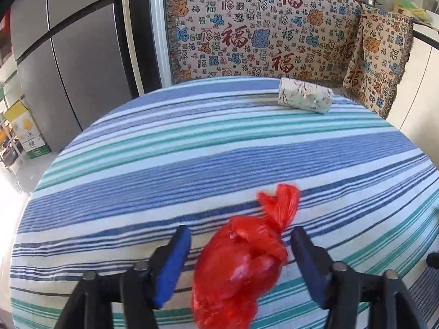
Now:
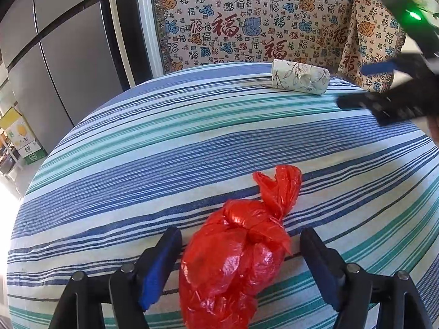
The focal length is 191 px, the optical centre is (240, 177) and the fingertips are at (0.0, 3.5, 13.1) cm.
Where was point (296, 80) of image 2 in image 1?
[301, 99]
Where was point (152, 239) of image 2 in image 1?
[165, 241]
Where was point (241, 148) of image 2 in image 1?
[249, 163]
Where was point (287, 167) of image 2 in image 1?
[288, 186]
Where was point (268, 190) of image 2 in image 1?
[270, 207]
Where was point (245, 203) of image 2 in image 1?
[249, 219]
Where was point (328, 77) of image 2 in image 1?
[332, 96]
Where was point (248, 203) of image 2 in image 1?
[252, 219]
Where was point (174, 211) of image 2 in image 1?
[186, 218]
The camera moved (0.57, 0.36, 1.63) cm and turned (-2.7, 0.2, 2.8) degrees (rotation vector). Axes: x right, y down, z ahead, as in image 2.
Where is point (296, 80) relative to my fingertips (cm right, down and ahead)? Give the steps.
Same point in image 1: (301, 99)
Lens distortion: too large to triangulate
Estimated depth ≈ 22.4 cm
Right of the camera ≈ 7.5 cm
Down from the camera ≈ -13.0 cm
Offset = (right, down, depth) − fingertips = (7.5, -13.0, 22.4) − (0.0, 3.5, 13.1) = (7.5, -16.5, 9.3) cm
Between the fingers? no
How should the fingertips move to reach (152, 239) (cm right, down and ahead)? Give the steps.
Same point in image 1: (165, 241)
Lens distortion: too large to triangulate
Estimated depth ≈ 11.8 cm
Right of the camera ≈ -6.1 cm
Down from the camera ≈ 4.3 cm
Offset = (right, down, depth) − fingertips = (-6.1, 4.3, 11.8) − (0.0, 3.5, 13.1) = (-6.1, 0.8, -1.3) cm
Between the fingers? no
